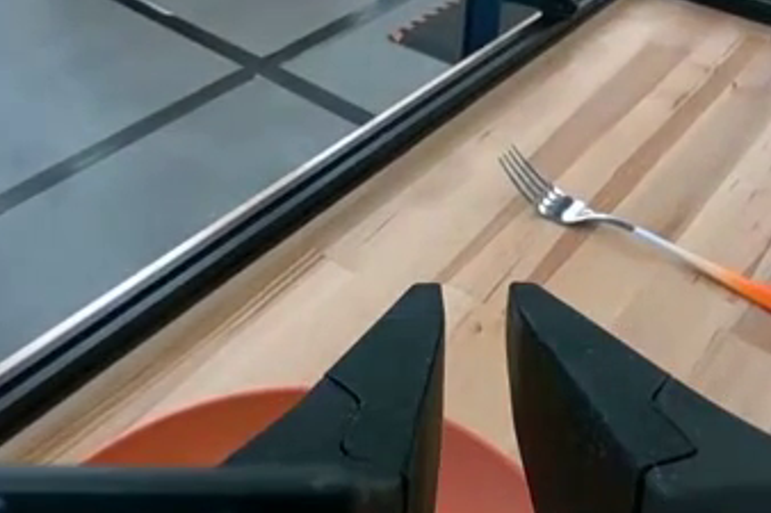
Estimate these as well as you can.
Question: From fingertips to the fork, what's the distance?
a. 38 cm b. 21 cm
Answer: a

